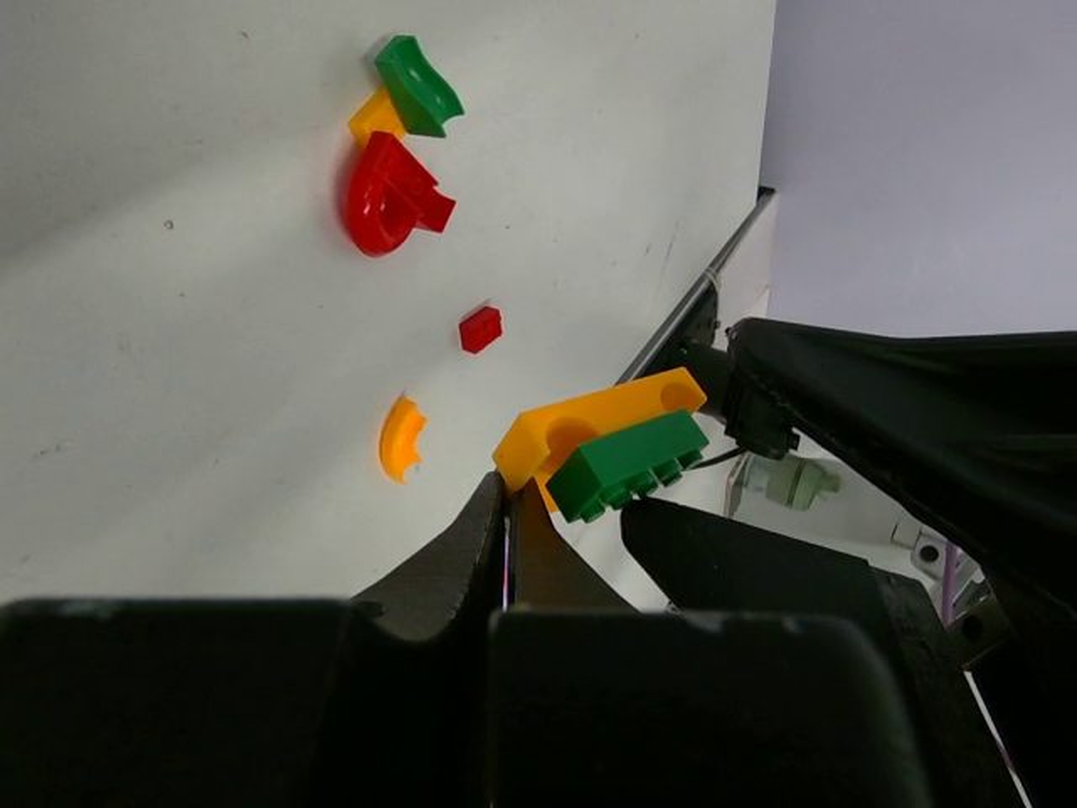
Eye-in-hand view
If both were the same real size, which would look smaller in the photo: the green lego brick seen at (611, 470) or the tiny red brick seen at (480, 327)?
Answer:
the tiny red brick
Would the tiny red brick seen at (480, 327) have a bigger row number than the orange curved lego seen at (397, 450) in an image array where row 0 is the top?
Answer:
no
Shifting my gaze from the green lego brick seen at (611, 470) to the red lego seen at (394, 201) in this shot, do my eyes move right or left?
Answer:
left
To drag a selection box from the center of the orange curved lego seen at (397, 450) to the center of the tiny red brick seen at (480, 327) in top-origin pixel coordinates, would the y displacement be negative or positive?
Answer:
negative
